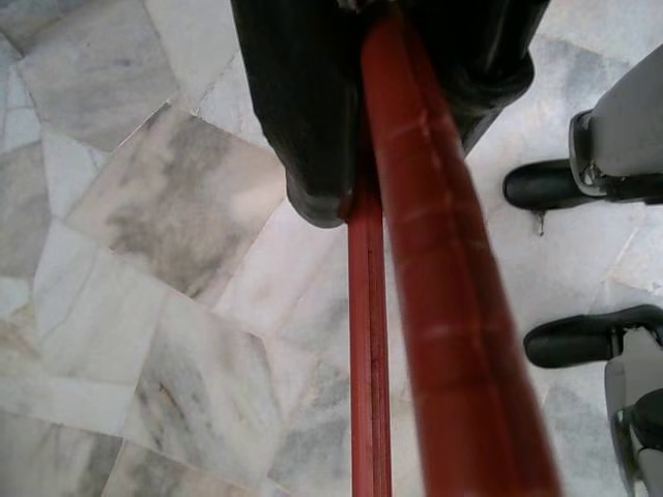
[request] How far apart are point 578,460 and point 386,465 in real space, point to point? Tell me briefly.
[reply] Estimated: 62.8 centimetres.
[request] Which has the larger distance to the camera, point 386,465 or point 192,327? Tell me briefly.
[reply] point 192,327
[request] Along the viewing direction, how far away is point 152,184? Tell me briefly.
[reply] Depth: 71.4 centimetres.
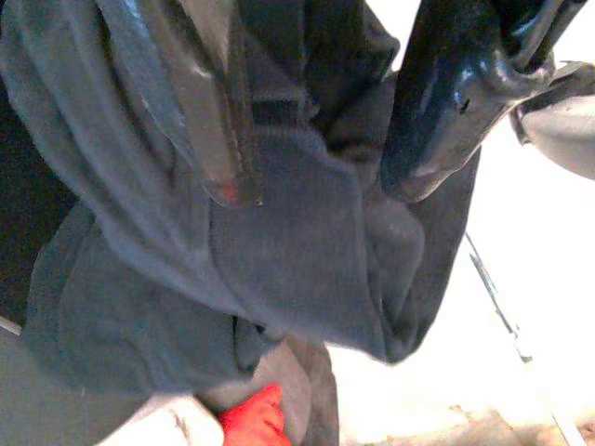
[request] How far apart are point 430,386 and point 279,403 in real space, point to point? Tell me briefly.
[reply] Estimated: 58.8 centimetres.
[request] Which has the larger distance to the camera, point 165,120 or point 337,285? Tell me briefly.
[reply] point 337,285
[request] Along the viewing direction, how far away is point 279,403? Tell me briefly.
[reply] Depth: 68.4 centimetres.
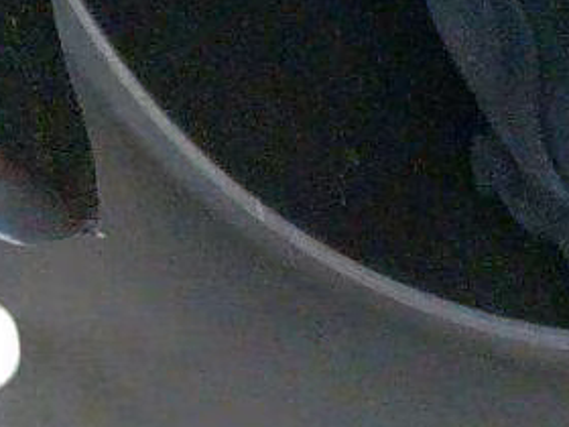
[request] How far apart are point 100,413 and point 567,253 in real space, point to point? Tell me briefly.
[reply] Estimated: 12.6 centimetres.
[request] Along the viewing direction, how far away is point 49,362? Tell me briefly.
[reply] Depth: 20.3 centimetres.
